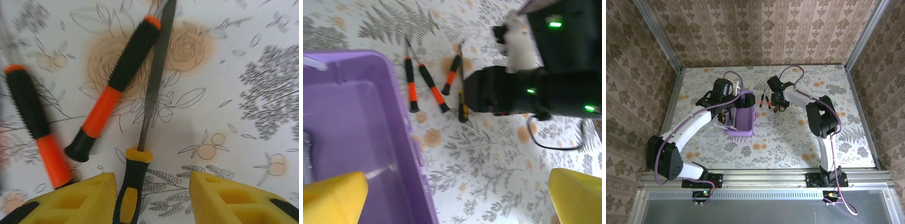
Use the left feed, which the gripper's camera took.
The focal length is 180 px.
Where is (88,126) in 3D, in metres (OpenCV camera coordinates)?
(-0.037, 0.008, 0.107)

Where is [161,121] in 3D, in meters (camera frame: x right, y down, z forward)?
(0.006, 0.006, 0.118)

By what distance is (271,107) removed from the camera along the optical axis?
0.115m

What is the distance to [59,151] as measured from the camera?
12.0 cm

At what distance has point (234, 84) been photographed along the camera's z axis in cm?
11.4

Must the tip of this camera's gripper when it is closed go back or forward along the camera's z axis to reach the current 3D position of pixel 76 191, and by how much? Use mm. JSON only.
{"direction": "back", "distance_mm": 22}

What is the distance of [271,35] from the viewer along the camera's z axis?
11.1 cm

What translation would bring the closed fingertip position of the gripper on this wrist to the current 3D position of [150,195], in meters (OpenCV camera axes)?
(-0.002, 0.021, 0.029)

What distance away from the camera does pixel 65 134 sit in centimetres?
12.0

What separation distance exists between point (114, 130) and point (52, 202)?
0.197 ft

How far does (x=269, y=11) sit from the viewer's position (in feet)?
0.360

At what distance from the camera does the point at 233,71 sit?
0.114 m

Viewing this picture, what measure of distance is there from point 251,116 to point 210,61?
44 mm

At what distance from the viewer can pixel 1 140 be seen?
0.121 m

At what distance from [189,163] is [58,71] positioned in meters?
0.103

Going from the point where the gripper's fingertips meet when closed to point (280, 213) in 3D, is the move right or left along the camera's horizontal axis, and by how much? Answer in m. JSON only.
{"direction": "right", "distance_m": 0.038}

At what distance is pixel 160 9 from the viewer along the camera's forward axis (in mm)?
111

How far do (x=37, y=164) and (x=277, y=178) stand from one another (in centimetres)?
16.1

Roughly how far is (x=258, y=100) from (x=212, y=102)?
0.096 feet

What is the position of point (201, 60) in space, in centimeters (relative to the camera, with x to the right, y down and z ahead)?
(3.2, -3.2, 11.3)

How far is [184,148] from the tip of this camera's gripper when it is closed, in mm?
35
